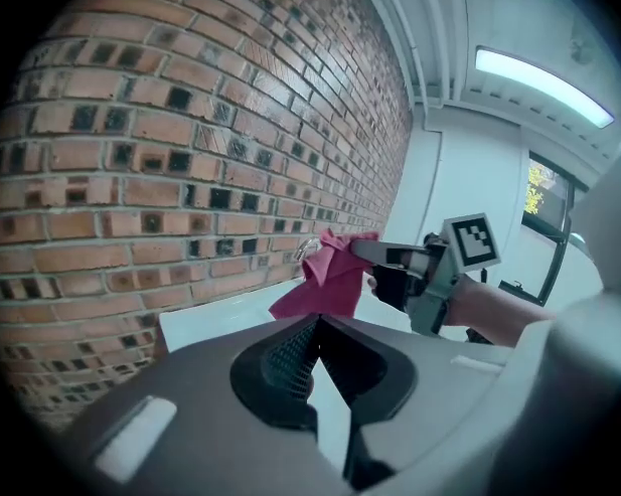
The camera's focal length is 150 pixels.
Relative to the camera, the surface at <282, 277> sits at a depth of 58.7 centimetres.
The distance from the camera to the surface at <277, 185> comes out to 40.8 centimetres.
The surface at <176, 218> is at a depth of 25.2 centimetres.
Measured from the camera, the farther of the surface at <415, 220> and the surface at <300, 365> is the surface at <415, 220>.
Of the surface at <373, 151> and the surface at <292, 244>, the shallower in depth is the surface at <292, 244>.
